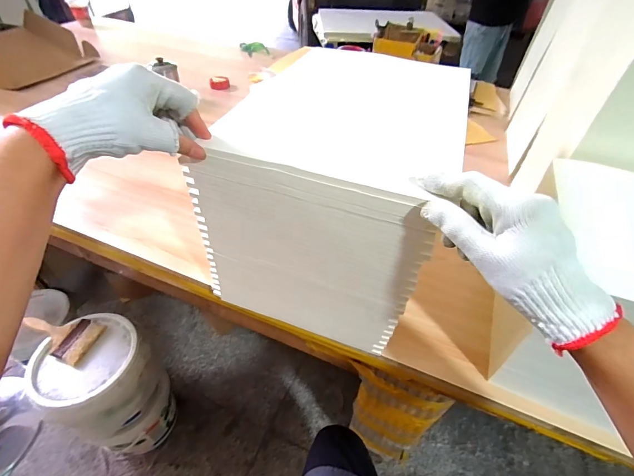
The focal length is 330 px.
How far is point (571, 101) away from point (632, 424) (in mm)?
554

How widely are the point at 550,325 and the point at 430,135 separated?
239 millimetres

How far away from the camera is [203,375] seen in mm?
1243

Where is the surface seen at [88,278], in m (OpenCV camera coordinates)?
(-0.979, 0.173, 1.421)

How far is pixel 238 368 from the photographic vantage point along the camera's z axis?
1.258m

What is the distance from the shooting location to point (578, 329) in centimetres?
21.9

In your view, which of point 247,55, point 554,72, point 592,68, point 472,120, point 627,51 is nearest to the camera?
point 627,51

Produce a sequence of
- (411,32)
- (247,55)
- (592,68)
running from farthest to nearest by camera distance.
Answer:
(247,55), (411,32), (592,68)

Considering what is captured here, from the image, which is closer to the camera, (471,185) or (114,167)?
(471,185)

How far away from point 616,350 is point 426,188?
168mm

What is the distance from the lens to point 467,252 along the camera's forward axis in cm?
25.7

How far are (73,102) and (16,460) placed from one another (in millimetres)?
1388

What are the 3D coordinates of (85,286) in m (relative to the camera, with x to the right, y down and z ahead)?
(-0.982, 0.207, 1.408)

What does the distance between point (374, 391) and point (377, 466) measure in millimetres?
584

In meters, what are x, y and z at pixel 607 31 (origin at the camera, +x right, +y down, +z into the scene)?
(0.454, -0.323, 0.518)

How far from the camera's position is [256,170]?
0.333 meters

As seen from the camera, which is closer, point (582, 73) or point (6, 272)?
point (6, 272)

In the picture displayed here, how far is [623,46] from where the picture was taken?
1.435ft

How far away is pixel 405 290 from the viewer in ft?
1.201

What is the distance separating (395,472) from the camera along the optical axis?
106.2 cm

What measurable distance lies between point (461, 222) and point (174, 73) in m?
1.092

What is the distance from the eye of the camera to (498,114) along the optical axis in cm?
105.5

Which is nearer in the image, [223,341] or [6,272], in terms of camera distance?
[6,272]
